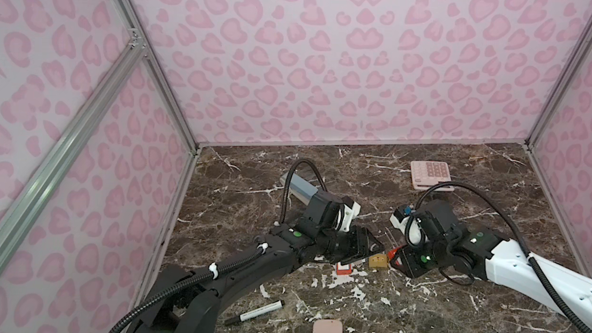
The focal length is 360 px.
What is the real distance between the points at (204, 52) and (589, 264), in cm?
122.8
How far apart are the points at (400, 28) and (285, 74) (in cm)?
35.5
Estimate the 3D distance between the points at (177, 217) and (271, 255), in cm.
60.9
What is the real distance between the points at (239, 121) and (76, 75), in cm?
49.0
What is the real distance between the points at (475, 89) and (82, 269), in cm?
113.6
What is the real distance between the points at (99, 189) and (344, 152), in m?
0.69
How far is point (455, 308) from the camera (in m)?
0.87
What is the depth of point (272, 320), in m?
0.86
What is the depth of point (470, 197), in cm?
108.9
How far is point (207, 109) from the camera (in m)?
1.16
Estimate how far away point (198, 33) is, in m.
0.97
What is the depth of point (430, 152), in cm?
120.6
